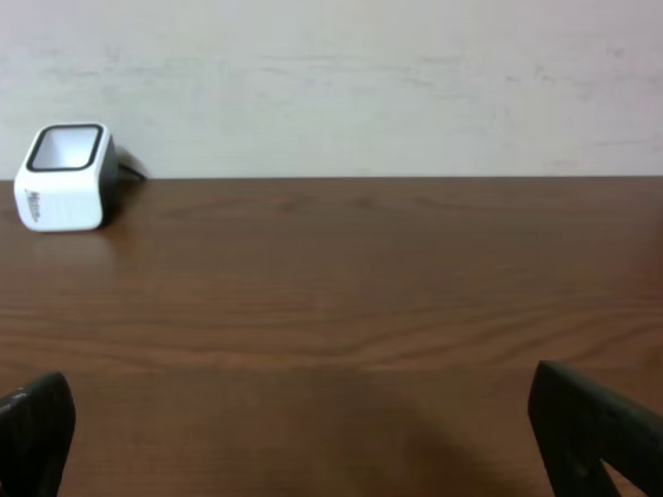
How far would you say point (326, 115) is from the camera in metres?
0.569

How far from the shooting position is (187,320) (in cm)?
35.6

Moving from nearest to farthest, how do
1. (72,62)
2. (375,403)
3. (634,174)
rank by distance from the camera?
(375,403) → (72,62) → (634,174)

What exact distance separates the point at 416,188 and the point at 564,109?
0.212 m

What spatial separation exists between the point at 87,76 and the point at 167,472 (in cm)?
47.6

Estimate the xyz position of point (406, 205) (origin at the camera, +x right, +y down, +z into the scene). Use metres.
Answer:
(0.089, -0.052, 0.550)

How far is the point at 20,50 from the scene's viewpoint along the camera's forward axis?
49.3cm

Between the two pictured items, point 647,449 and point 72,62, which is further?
point 72,62

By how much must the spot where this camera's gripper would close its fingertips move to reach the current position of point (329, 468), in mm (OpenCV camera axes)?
(7, 91, 161)

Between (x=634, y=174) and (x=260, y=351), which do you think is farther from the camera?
(x=634, y=174)

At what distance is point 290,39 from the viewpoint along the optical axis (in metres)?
0.519

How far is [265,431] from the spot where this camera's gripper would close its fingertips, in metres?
0.199

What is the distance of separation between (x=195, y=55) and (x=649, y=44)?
542 mm

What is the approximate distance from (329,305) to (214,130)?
1.021ft

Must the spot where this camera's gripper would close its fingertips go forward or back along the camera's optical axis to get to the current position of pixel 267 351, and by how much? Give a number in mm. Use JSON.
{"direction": "forward", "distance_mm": 237}

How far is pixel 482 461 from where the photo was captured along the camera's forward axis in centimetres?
26.6

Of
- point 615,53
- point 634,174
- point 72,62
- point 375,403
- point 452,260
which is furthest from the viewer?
point 634,174

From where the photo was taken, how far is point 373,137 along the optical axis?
0.590m

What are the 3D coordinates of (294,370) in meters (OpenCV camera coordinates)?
(-0.026, 0.087, 0.317)

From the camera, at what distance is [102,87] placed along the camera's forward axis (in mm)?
525

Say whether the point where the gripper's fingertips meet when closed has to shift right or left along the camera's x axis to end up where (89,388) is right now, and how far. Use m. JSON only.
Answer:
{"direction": "left", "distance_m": 0.157}

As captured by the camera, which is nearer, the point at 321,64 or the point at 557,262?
the point at 557,262

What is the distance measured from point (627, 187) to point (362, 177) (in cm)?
34.5

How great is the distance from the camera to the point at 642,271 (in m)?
0.444

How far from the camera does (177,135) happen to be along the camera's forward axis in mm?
565

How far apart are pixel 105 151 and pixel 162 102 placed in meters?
0.106

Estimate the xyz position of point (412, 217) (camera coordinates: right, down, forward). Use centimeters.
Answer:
(9.1, -3.5, 52.2)
